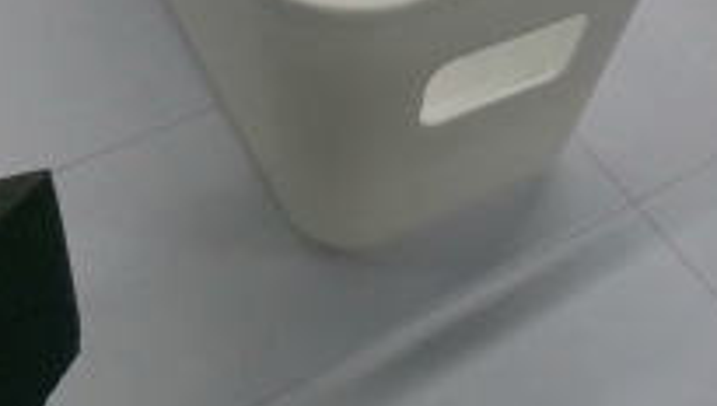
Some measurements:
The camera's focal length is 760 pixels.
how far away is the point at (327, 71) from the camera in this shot 0.142 m.
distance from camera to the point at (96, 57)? 0.250 m.
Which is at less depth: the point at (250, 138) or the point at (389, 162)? The point at (389, 162).
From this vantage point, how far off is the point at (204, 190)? 0.222 m.
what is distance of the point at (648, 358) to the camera 0.194 m.
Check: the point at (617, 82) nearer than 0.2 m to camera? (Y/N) N.
